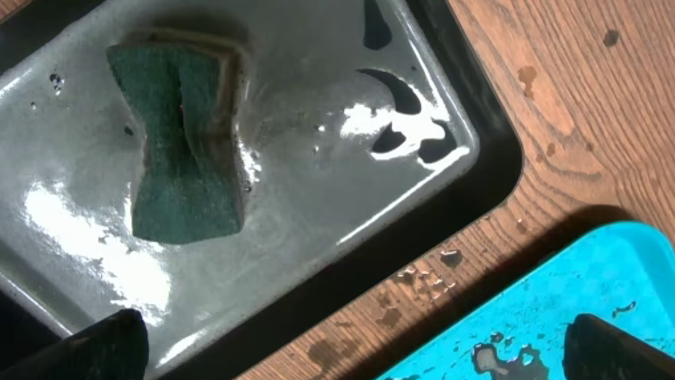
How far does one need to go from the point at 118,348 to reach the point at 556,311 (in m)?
0.28

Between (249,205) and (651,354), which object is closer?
(651,354)

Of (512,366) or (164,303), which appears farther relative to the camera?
(512,366)

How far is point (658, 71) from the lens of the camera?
0.801 feet

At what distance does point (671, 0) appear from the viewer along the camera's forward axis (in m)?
0.23

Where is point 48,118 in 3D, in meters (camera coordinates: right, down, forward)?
(-0.137, -0.034, 0.209)

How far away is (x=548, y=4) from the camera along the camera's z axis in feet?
0.73

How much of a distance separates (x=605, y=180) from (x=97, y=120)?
0.956 ft

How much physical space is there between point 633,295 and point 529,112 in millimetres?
162

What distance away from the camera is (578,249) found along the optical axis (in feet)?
0.90

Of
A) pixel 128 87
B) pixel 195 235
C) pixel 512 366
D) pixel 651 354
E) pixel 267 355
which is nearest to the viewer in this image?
pixel 651 354

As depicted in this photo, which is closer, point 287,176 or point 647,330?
point 287,176

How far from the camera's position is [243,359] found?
238 millimetres

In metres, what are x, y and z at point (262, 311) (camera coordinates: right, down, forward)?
(-0.044, 0.071, 0.256)

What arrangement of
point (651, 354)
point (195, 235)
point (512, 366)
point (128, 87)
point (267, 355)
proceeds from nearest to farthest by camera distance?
1. point (651, 354)
2. point (128, 87)
3. point (195, 235)
4. point (267, 355)
5. point (512, 366)

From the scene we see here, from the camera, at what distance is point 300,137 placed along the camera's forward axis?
0.23 m

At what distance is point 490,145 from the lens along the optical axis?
229mm

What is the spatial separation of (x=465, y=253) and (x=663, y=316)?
0.557ft

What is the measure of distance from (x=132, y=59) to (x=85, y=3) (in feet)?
0.13

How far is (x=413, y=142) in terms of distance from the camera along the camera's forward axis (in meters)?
0.23

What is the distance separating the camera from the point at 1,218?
22.3 centimetres

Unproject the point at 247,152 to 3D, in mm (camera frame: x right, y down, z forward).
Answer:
(-46, -20, 226)

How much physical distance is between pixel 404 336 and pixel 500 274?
7.5 cm
